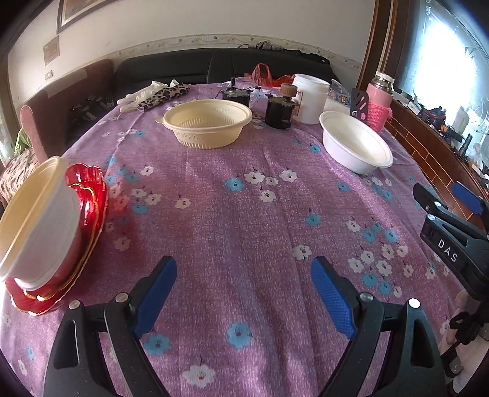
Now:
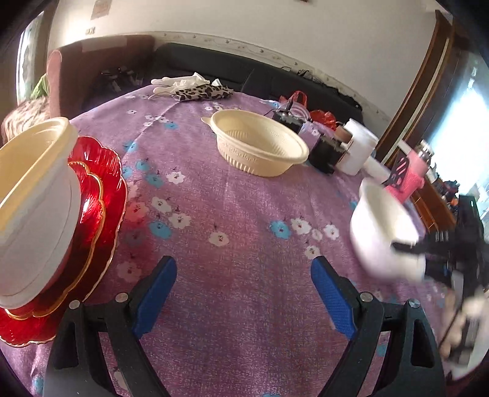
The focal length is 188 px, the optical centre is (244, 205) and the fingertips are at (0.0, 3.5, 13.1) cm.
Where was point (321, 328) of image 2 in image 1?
[283, 259]
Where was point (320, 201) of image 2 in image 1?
[274, 153]
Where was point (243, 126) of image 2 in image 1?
[195, 113]
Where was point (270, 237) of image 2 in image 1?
[225, 192]
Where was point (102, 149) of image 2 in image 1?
[88, 168]
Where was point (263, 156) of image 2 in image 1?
[213, 131]
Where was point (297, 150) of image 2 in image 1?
[243, 116]
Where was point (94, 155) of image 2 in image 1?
[83, 174]
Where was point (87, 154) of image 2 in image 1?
[78, 176]
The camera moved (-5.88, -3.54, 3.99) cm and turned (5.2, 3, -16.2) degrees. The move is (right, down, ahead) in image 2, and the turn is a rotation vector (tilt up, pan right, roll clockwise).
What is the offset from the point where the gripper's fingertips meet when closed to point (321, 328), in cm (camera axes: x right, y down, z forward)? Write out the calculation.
Same point in image 1: (283, 259)
Lens distortion: too large to triangulate
Depth by eye ≈ 13.5 cm
Right of the camera ≈ 7.1 cm
Down from the camera ≈ 11.3 cm
Offset = (right, down, depth) - fingertips = (7.1, 11.3, 13.5) - (0.0, 3.5, 13.1) = (7.1, 7.8, 0.4) cm
If I closed now, would that point be between the fingertips? no
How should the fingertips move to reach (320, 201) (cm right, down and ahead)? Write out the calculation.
Same point in image 1: (274, 153)
Lens distortion: small
Without the rotation = (274, 153) rotated by (-5.2, -3, 16.2) degrees = (274, 180)
Parallax in x = 274 - 320 = -46 px
Pixels from centre = 274 - 244 = 30 px
Depth = (focal length · move right - pixels from centre · move ahead) / parallax = (188 · (-5.88) - 30 · 3.99) / (-46) = (-1105.44 - 119.7) / (-46) = -1225.14 / (-46) = 26.6 cm
Right of the camera ≈ 11.4 cm
Down from the camera ≈ -0.6 cm
Offset = (right, down, depth) - fingertips = (11.4, -0.6, 26.6) - (0.0, 3.5, 13.1) = (11.4, -4.1, 13.5) cm
If I closed now, would that point be between the fingertips? no
